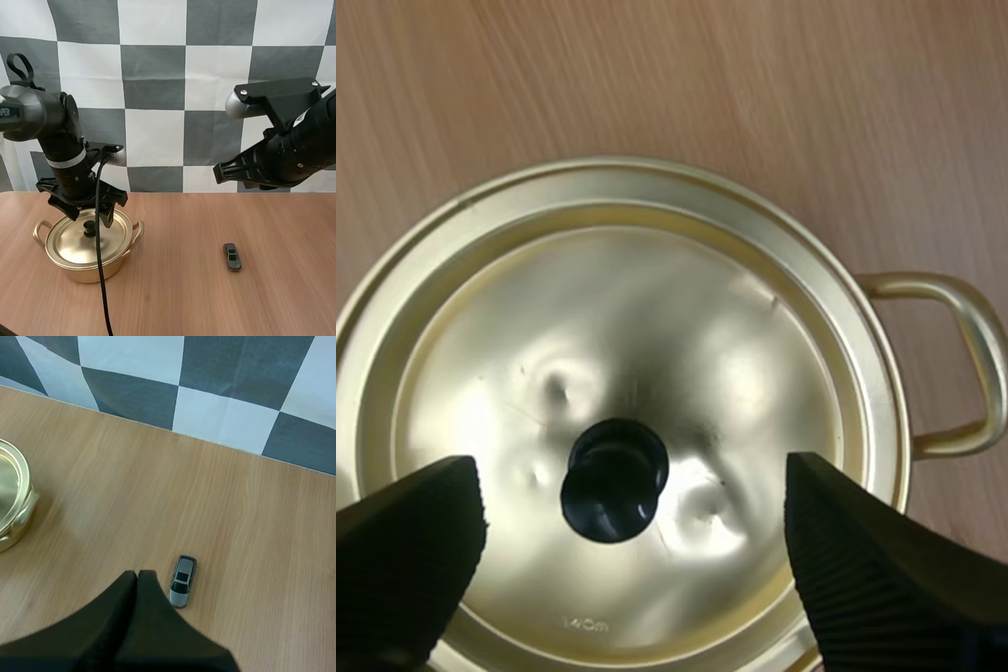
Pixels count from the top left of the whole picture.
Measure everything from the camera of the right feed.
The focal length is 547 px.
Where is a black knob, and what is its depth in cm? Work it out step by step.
Location: (615, 479)
Endpoints: (568, 465), (659, 495)
Size in pixels = √((659 − 568)² + (495 − 465)²) = 96 px
Actual size ≈ 2.4 cm
Distance from the camera = focal length × actual size ÷ size in pixels = 547 × 2.4 ÷ 96 = 13.7 cm
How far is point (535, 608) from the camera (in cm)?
16.9
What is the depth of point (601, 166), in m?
0.155
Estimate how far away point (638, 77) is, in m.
0.222
